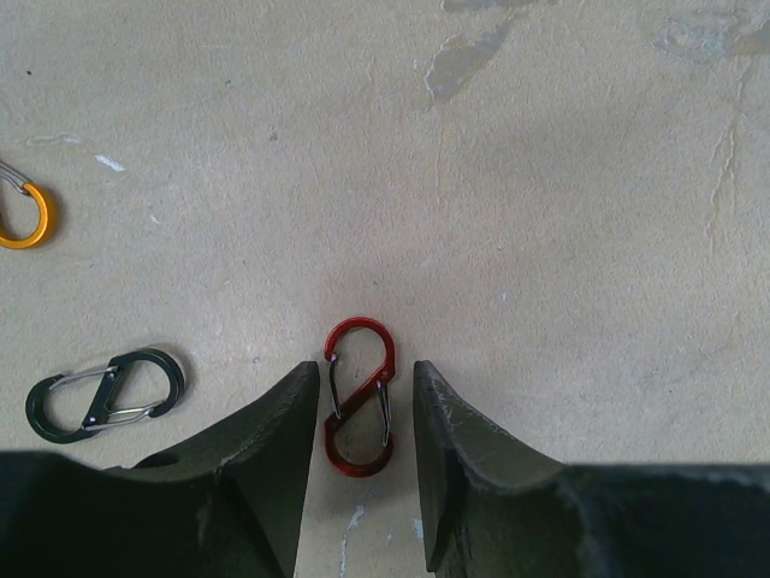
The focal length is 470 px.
With x increasing to the right across the image, is the x-coordinate of the black clip at 116,372 less than that of the red clip at 375,385? Yes.
If the robot clears objects from left to right in the image, which does it pick first, the red clip at 375,385 or the black clip at 116,372? The black clip.
